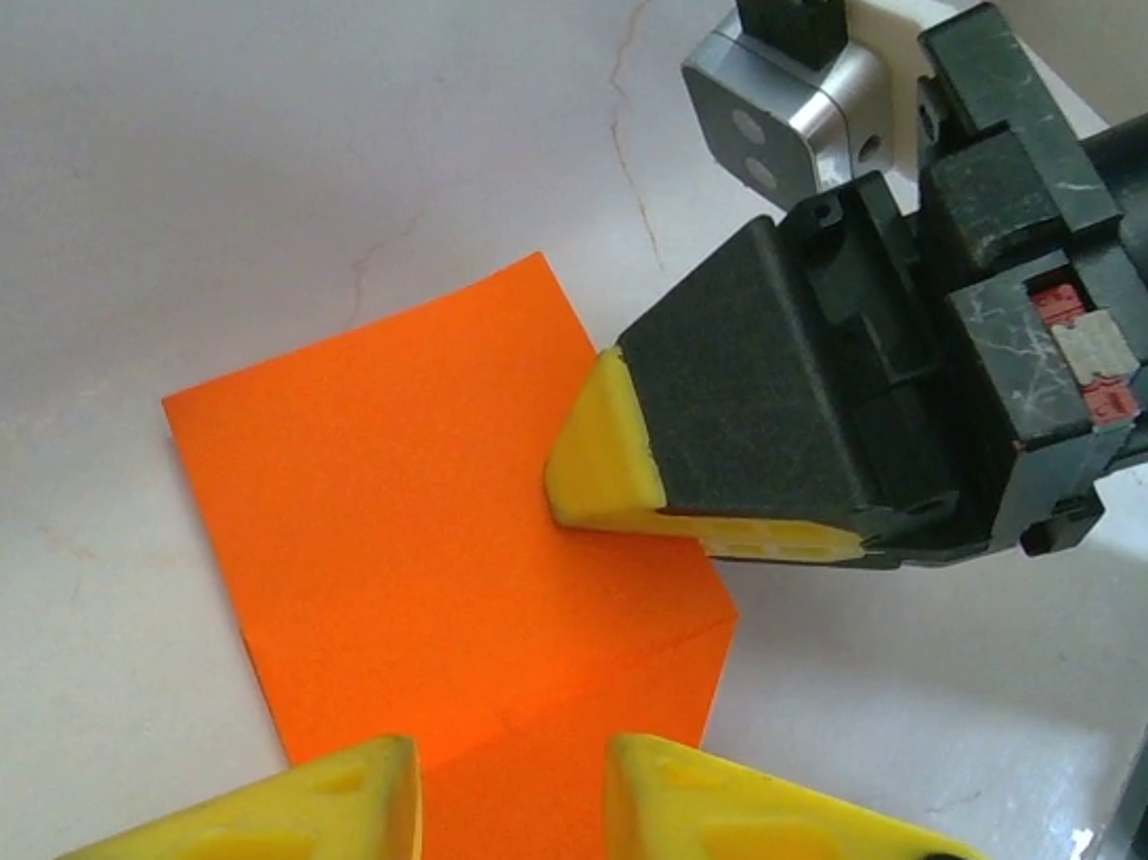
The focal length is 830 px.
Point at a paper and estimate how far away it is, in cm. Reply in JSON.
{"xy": [412, 514], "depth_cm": 18.8}
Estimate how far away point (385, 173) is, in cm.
25.4
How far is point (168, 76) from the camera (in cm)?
24.1
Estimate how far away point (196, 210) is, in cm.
22.6
